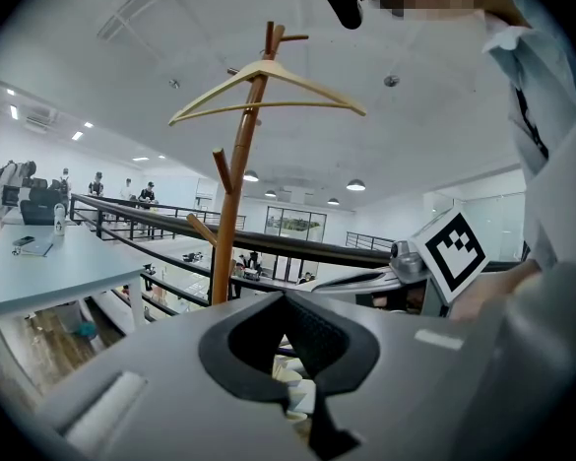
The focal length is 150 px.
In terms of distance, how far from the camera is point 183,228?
635 millimetres

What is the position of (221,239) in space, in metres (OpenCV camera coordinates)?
(-0.124, 0.018, 0.261)

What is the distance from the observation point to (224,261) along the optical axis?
0.871 ft

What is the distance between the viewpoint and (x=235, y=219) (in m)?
0.270

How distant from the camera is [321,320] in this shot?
68mm

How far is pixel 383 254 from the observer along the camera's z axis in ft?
1.759

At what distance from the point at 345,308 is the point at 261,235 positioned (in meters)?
0.550

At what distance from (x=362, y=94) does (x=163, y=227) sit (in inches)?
136.84

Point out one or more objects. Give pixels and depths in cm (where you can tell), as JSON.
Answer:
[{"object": "pleated fabric", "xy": [292, 393]}, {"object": "wooden hanger", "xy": [269, 69]}, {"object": "rack", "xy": [230, 236], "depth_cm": 26.7}]

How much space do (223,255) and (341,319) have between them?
9.74 inches

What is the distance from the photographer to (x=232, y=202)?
0.258 metres

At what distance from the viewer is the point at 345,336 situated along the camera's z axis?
2.14 inches

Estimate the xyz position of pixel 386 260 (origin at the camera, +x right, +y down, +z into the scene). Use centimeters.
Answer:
(39.1, 12.4, 52.7)

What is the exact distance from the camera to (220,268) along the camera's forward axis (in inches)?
10.43
